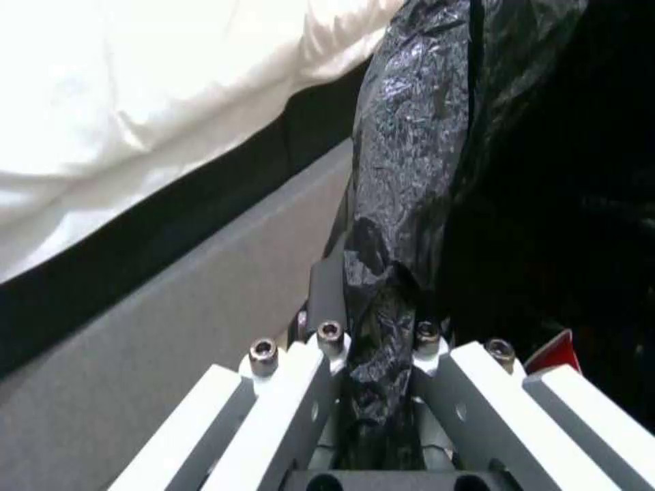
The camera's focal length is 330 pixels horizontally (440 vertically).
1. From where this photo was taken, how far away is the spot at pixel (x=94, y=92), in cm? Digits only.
28
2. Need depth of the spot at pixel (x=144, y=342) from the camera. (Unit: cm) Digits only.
41
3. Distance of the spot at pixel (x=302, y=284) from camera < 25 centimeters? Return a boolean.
False
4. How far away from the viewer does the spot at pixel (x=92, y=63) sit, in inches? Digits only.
11
